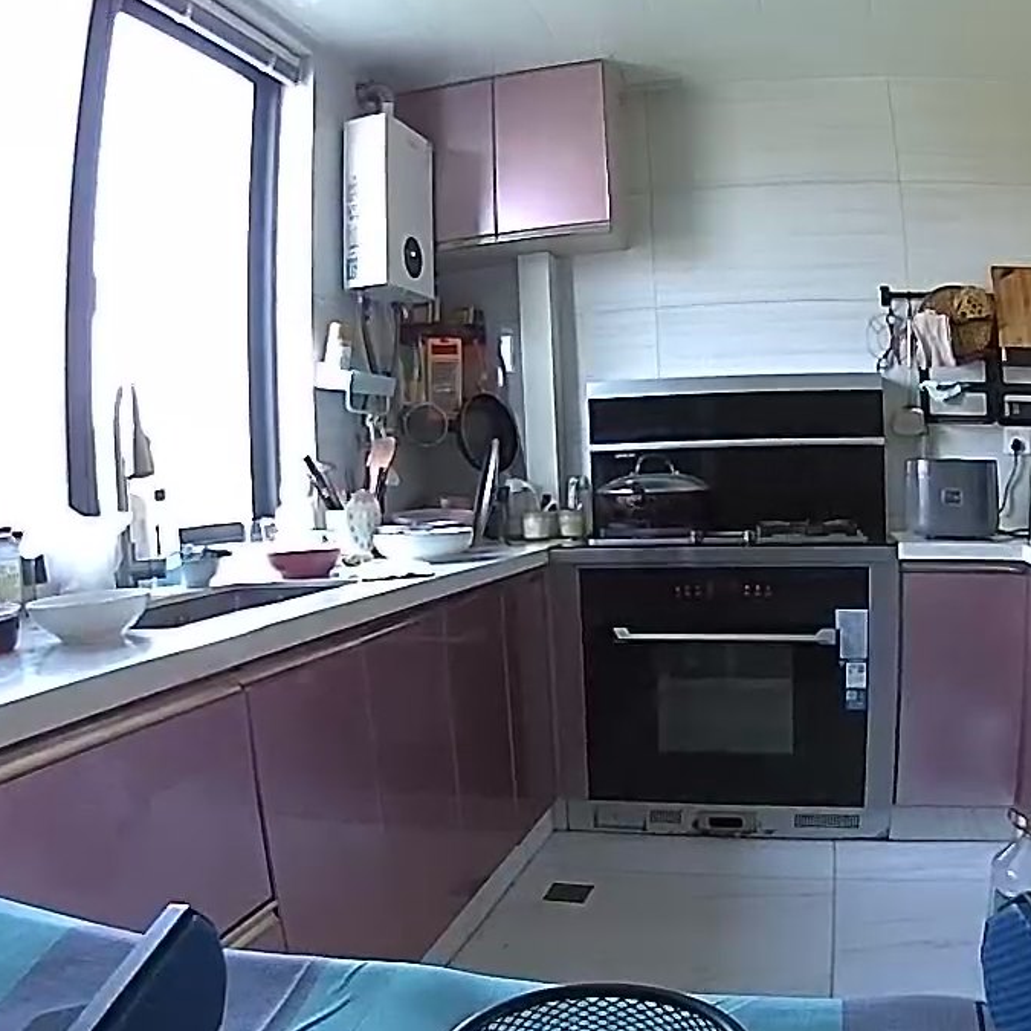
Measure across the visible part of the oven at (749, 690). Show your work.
True span: about 88.7 cm
Edge pixels: (561, 690), (895, 690)
Span in pixels = 895 - 561 = 334 px
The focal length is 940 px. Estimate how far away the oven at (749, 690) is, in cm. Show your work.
Distance = focal length * true span / span in pixels = 940 * 88.7 / 334 = 249.6 cm
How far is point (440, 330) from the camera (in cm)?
282.9
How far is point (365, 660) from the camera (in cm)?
151.4
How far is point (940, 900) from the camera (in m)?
2.044
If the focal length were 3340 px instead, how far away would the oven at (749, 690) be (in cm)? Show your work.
Distance = focal length * true span / span in pixels = 3340 * 88.7 / 334 = 887.0 cm
